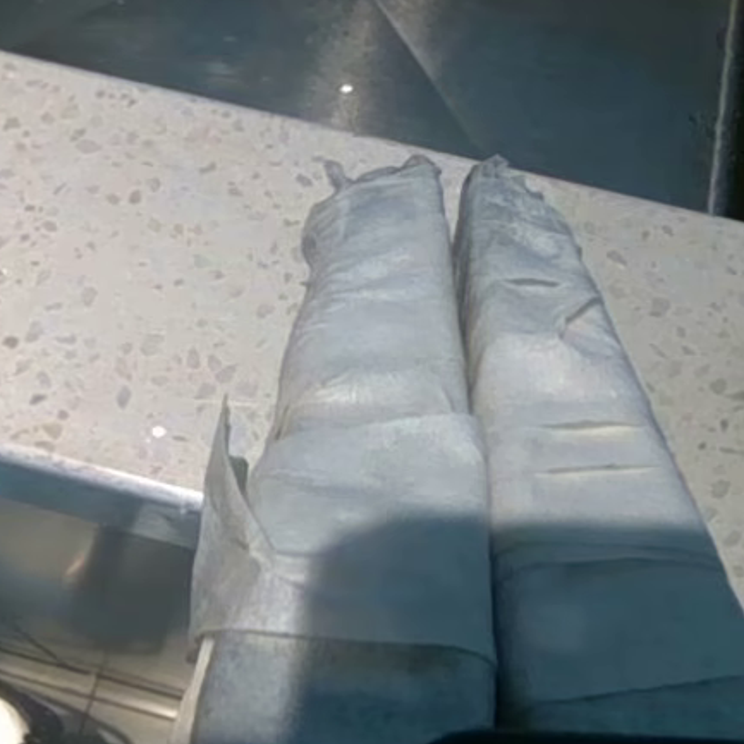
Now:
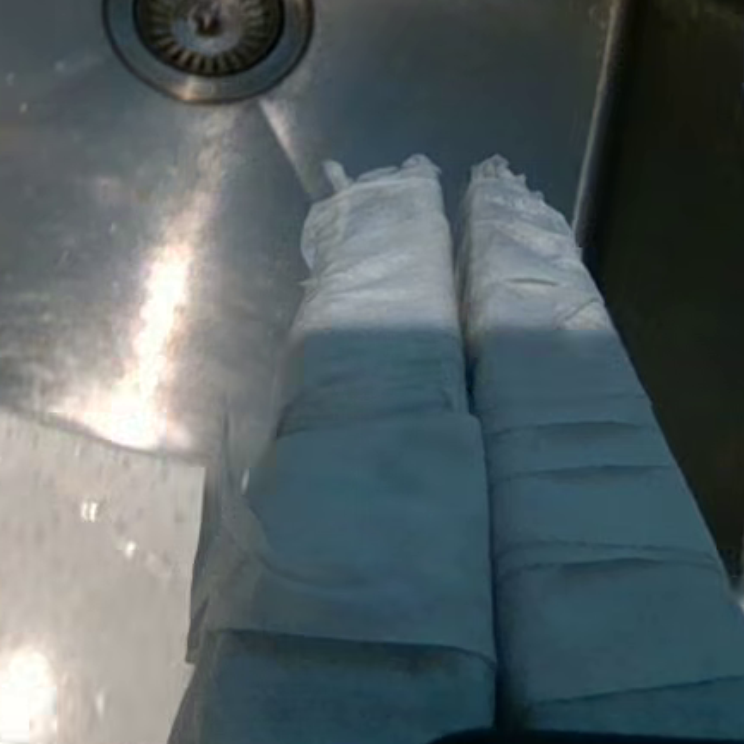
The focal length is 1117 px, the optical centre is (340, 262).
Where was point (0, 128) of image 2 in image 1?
[98, 25]
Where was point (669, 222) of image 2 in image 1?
out of view
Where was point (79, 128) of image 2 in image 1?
[180, 22]
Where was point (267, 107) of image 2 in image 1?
out of view
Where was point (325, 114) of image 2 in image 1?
out of view
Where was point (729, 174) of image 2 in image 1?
out of view
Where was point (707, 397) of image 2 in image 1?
out of view
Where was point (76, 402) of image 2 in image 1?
hidden
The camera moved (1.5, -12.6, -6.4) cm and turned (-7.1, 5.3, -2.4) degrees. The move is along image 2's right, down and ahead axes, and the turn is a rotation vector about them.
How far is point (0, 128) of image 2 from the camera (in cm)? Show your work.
Match in image 1: (98, 25)
Lens distortion: small
With the camera's turn undone = (98, 25) rotated by (7.1, -5.3, 2.4) degrees = (-10, -145)
Disparity in y = -145 - 128 = -273 px
Pixels from centre = -145 - 262 = -407 px
Depth = (focal length * move down - pixels from centre * move ahead) / disparity = (1117 * (-12.6) - (-407) * (-6.4)) / (-273) = (-14074.2 - 2604.8) / (-273) = -16679 / (-273) = 61.1 cm
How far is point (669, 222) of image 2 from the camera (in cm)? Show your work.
Match in image 1: out of view, so can't triangulate
Depth: about 51.2 cm
